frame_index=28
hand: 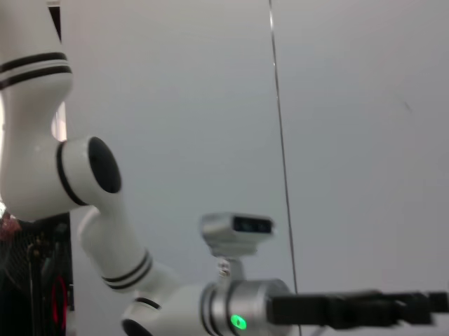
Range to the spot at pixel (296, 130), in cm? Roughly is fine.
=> roughly 79 centimeters
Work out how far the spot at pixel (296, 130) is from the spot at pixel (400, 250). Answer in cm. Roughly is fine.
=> roughly 29 centimeters
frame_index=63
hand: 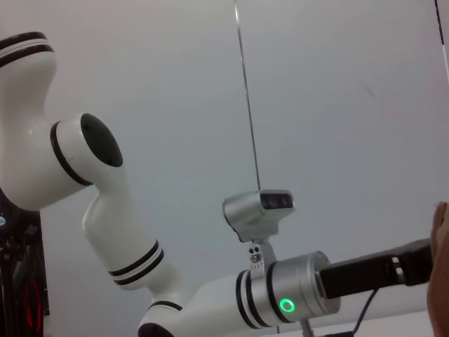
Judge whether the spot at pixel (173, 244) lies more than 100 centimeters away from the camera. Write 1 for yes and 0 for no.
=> 0
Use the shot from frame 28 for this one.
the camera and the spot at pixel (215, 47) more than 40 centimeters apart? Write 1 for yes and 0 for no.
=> 1
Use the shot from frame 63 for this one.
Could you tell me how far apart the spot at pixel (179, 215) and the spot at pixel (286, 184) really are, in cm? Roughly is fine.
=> roughly 21 centimeters
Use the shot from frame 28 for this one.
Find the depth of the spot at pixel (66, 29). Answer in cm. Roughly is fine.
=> roughly 79 centimeters
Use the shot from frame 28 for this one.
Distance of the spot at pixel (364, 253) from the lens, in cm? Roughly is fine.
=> roughly 78 centimeters
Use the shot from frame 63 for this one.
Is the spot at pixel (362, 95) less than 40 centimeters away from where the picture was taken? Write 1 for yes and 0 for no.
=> 0
